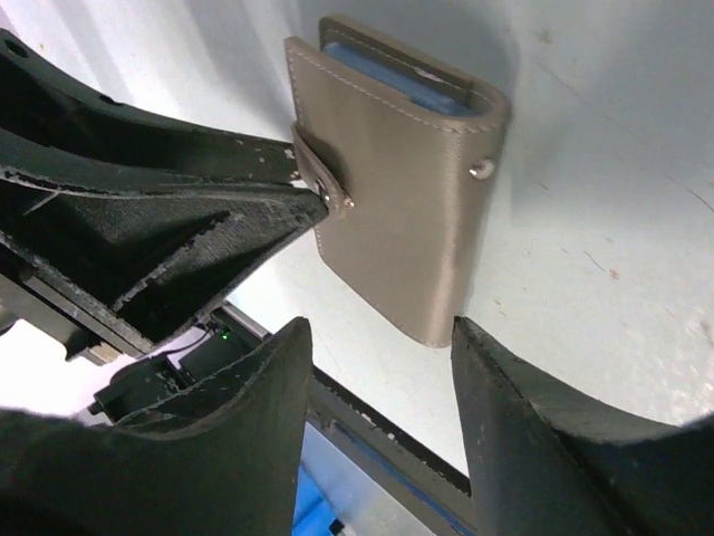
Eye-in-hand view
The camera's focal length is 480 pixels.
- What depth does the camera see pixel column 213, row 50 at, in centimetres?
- About 22.3 centimetres from the camera.
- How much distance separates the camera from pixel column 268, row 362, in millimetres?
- The depth is 105 millimetres.
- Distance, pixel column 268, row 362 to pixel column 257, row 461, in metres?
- ~0.024 metres
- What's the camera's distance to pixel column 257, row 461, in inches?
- Maybe 3.4 inches.
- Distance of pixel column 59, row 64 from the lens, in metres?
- Maybe 0.457 metres.
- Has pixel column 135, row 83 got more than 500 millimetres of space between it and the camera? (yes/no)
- no
